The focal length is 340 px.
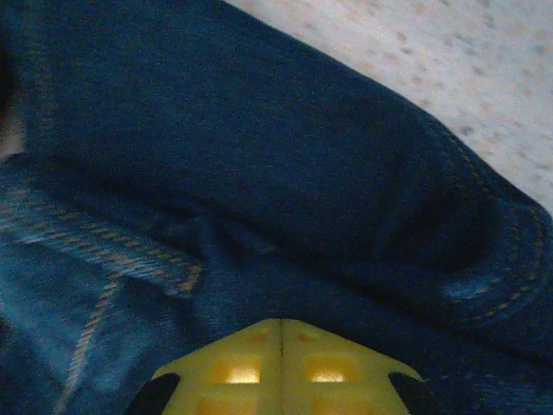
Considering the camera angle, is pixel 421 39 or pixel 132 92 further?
pixel 132 92

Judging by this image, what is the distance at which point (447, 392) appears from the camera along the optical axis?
81 millimetres

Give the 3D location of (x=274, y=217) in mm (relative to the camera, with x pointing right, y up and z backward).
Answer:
(-1, -2, -125)

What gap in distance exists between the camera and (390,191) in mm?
114

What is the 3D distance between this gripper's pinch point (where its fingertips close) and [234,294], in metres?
0.02

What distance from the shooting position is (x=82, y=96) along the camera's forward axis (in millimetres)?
140

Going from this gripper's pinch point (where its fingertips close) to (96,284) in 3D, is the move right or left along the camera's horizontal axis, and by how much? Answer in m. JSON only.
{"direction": "left", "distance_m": 0.060}

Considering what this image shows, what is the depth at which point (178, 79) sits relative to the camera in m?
0.13

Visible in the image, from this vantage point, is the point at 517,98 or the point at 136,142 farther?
the point at 136,142

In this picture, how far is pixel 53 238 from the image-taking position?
0.348ft

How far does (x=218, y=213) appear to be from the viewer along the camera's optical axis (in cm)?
12.8

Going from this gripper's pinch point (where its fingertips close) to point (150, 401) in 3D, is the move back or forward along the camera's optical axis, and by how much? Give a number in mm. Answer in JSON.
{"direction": "back", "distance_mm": 38}

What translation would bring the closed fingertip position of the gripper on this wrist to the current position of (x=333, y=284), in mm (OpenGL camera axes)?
(15, 13, -4)

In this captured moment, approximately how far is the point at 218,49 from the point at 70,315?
10.6cm

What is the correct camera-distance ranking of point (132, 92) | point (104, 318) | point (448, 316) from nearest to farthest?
point (448, 316)
point (104, 318)
point (132, 92)

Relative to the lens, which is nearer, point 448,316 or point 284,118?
point 448,316

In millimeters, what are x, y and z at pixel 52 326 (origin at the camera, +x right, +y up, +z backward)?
(-74, -38, -110)

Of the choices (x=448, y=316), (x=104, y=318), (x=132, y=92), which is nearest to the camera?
(x=448, y=316)

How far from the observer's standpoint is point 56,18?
0.452 ft

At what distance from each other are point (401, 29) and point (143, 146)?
0.10m

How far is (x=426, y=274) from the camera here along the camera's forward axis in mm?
94

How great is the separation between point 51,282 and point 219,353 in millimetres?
70

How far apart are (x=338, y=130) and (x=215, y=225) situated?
0.178ft

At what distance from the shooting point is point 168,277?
11.0cm

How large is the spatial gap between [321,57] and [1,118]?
14.9 cm

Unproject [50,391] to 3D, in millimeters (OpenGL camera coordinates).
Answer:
(-86, -69, -127)

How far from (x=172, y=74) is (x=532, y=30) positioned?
0.392 ft
